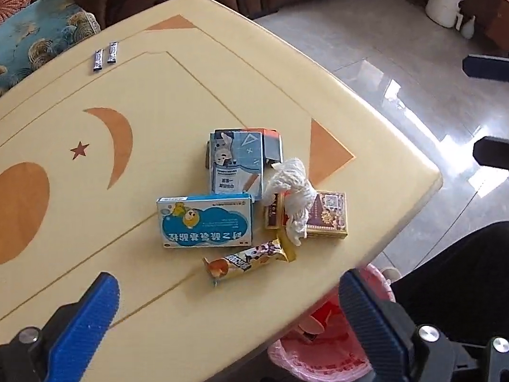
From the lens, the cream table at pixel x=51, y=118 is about 49.3 cm away.
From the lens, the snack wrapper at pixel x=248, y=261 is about 32.7 cm away.
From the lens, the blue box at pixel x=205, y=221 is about 33.8 cm away.
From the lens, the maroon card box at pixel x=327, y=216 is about 34.9 cm away.
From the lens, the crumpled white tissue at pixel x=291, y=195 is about 33.2 cm away.
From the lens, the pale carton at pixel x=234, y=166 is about 34.8 cm away.
